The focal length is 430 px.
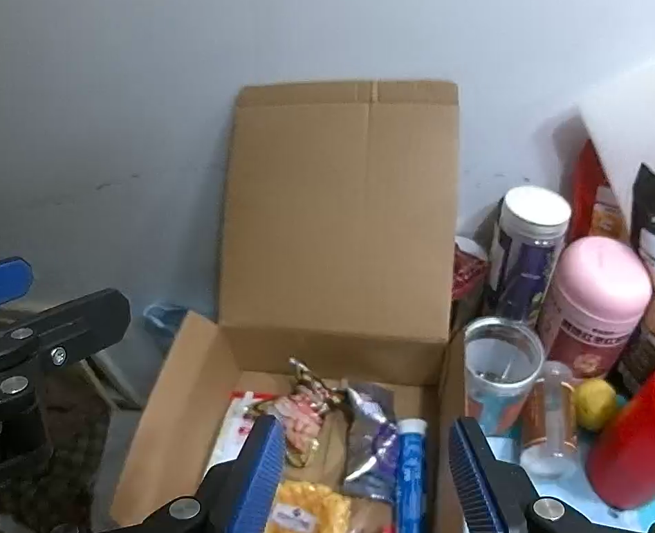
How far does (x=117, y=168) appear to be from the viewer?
1.705 ft

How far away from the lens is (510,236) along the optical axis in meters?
0.325

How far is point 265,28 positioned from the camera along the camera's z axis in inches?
14.77

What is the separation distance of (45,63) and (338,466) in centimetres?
60.4

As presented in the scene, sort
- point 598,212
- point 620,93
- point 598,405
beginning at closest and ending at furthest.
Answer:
point 620,93, point 598,405, point 598,212

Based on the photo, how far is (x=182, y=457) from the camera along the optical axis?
0.349 metres

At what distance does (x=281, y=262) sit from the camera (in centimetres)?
40.9

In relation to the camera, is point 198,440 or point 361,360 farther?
point 361,360

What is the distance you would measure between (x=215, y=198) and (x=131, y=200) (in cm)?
13.5

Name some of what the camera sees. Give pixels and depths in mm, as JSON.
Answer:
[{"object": "open cardboard box", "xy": [306, 228], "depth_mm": 403}]

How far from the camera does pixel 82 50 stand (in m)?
0.409

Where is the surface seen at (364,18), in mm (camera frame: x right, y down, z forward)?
(29, -234, 352)

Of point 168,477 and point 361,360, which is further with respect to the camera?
point 361,360

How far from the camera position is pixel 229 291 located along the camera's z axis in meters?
0.421

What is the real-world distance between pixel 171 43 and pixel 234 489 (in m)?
0.455

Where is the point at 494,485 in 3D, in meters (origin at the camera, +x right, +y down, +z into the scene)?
(0.036, 0.048, 0.080)

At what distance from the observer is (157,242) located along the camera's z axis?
0.595 m

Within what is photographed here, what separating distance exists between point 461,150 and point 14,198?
2.300 feet
